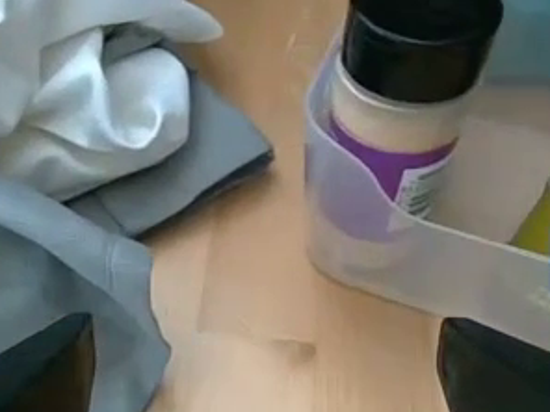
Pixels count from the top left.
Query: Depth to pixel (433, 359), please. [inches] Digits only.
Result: 9.4
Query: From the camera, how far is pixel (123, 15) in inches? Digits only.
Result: 10.4
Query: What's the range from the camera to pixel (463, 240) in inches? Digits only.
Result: 8.3
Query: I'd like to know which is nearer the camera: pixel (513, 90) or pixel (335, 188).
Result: pixel (335, 188)
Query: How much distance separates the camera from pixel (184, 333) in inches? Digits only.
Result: 9.3
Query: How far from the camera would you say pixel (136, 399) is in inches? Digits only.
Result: 8.5
